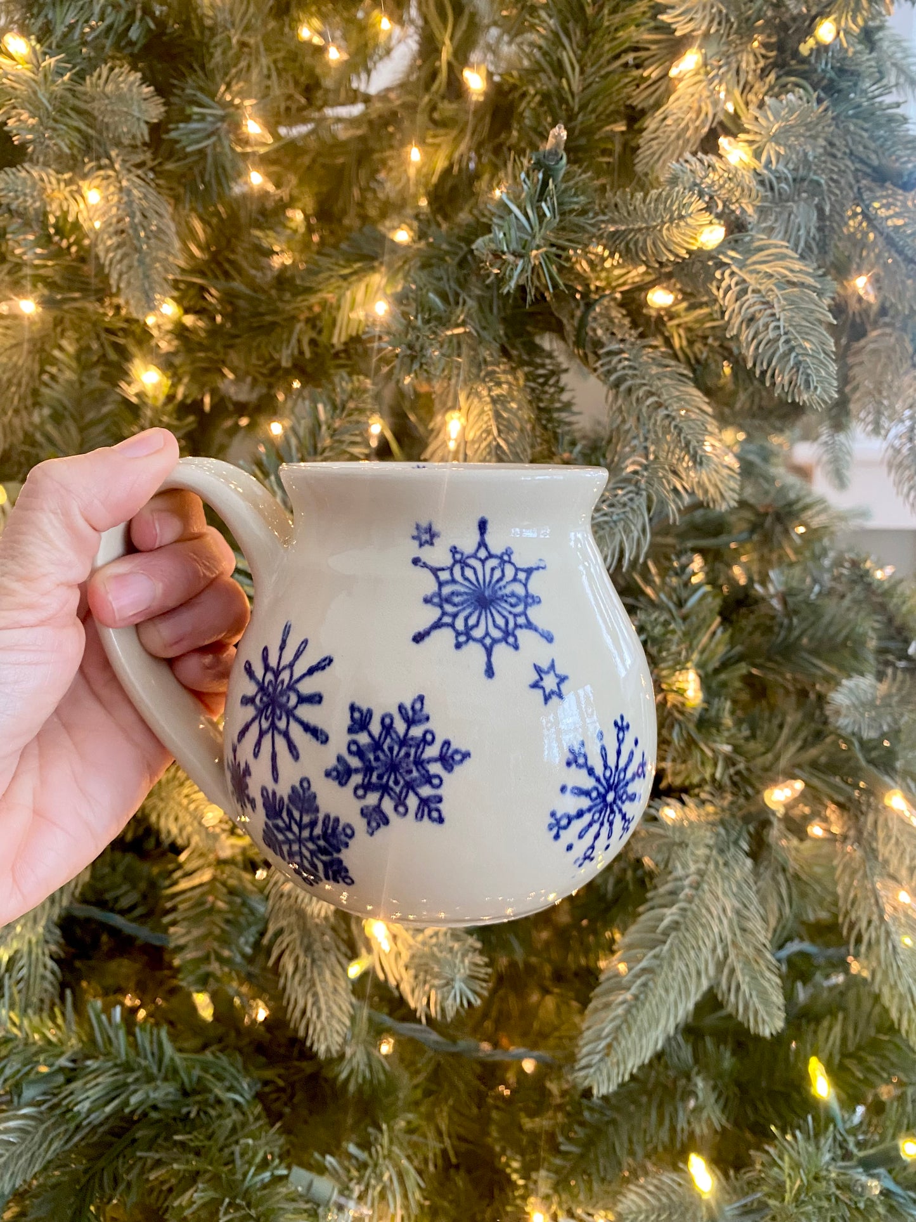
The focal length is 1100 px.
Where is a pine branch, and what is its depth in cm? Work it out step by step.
Pixel: (658, 963)
Endpoints: (595, 1092), (724, 831)
Apparent span = sqrt((724 - 595)^2 + (1092 - 831)^2) = 291 px
Real span: about 9.3 cm
Distance from the camera = focal length * real span / apparent span = 1100 * 9.3 / 291 = 35.2 cm
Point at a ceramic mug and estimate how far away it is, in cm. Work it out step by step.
Pixel: (419, 683)
Endpoints: (165, 483), (619, 845)
Apparent span = sqrt((619 - 165)^2 + (845 - 483)^2) = 581 px
Real span: about 12.3 cm
Distance from the camera = focal length * real span / apparent span = 1100 * 12.3 / 581 = 23.3 cm
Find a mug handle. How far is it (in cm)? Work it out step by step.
Pixel: (154, 671)
Endpoints: (168, 749), (227, 463)
Apparent span = sqrt((227 - 168)^2 + (749 - 463)^2) = 292 px
Real span: about 7.1 cm
Distance from the camera = focal length * real span / apparent span = 1100 * 7.1 / 292 = 26.7 cm
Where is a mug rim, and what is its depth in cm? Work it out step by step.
Pixel: (449, 468)
Endpoints: (280, 466), (607, 470)
Apparent span = sqrt((607 - 280)^2 + (470 - 466)^2) = 327 px
Real span: about 7.4 cm
Distance from the camera = focal length * real span / apparent span = 1100 * 7.4 / 327 = 24.9 cm
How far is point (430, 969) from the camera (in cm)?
36.2
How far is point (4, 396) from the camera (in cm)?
37.1
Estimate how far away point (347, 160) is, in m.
0.394
